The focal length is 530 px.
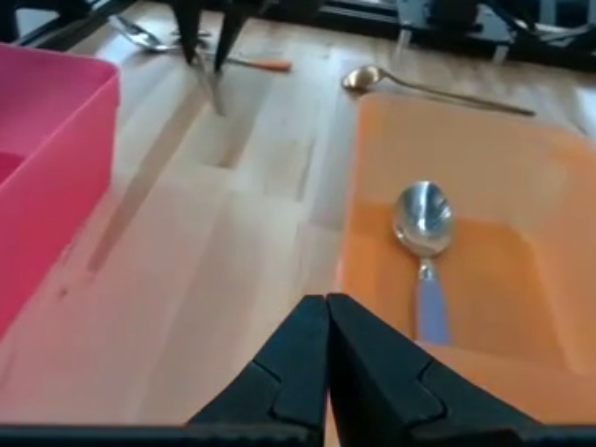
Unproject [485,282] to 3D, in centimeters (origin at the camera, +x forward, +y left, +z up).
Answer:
(28.4, -10.0, -3.2)

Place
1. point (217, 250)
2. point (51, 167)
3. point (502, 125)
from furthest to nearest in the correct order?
1. point (502, 125)
2. point (217, 250)
3. point (51, 167)

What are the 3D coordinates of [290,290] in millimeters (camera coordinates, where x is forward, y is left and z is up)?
(260, 4, -33)

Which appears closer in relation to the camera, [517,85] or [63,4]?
[63,4]

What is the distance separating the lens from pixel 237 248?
0.919 ft

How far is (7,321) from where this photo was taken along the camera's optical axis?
8.38 inches

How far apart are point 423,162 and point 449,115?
3.2 cm

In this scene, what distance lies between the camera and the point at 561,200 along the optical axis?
11.65 inches

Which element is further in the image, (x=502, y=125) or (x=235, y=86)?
(x=235, y=86)

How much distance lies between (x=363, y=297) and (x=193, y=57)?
30.8cm

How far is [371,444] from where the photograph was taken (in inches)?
2.89

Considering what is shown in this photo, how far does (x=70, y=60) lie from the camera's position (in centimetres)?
28.7

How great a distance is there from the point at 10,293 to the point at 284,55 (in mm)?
382

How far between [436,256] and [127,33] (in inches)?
14.16

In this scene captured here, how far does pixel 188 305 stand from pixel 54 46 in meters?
0.323

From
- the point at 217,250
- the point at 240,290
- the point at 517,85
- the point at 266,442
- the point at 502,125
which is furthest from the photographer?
the point at 517,85

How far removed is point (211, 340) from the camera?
0.749 feet

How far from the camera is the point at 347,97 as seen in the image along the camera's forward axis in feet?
1.510

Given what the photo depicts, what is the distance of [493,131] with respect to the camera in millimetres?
301

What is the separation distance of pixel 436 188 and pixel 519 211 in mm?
54

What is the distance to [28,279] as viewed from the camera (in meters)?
0.224

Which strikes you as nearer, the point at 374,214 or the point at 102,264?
the point at 102,264

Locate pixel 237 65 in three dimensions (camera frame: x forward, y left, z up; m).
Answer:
(0.486, 0.057, 0.146)
